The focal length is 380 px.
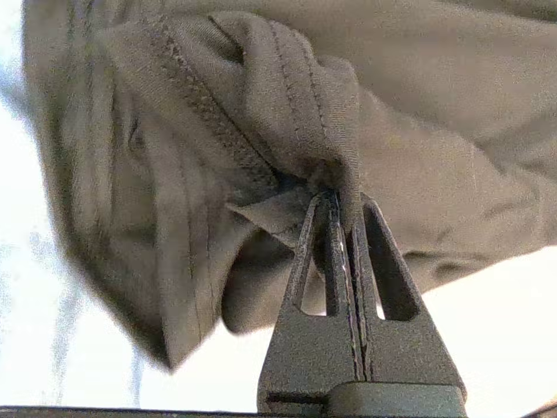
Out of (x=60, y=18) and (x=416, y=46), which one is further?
(x=416, y=46)

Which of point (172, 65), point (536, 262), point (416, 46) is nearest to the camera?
point (172, 65)

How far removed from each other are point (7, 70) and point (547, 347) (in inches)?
15.27

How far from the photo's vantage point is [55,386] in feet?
0.454

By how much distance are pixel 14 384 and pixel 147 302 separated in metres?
0.046

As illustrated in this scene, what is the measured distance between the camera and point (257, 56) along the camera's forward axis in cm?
11.4

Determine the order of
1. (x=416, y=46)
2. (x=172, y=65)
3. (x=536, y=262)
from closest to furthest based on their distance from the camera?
(x=172, y=65) → (x=416, y=46) → (x=536, y=262)

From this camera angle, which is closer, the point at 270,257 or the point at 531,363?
the point at 270,257

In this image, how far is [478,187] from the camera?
0.649ft

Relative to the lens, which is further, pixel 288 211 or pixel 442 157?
pixel 442 157

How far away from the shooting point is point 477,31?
19.0cm

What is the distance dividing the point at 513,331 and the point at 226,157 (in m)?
0.267

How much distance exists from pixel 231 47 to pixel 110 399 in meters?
0.136

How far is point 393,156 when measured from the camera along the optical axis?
0.166 meters

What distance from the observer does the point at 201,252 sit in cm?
13.6

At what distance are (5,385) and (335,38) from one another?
0.174 meters

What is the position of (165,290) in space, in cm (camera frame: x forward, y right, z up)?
(13.6, -4.0, -2.9)

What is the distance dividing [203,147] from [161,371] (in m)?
0.093

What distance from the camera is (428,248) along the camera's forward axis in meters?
0.189

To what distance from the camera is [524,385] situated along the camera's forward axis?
0.970ft

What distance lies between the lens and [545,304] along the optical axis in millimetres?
282

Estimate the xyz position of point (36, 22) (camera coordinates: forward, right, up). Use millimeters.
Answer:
(120, -73, 56)

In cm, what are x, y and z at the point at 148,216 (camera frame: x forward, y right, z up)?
(13.6, -4.5, -0.3)
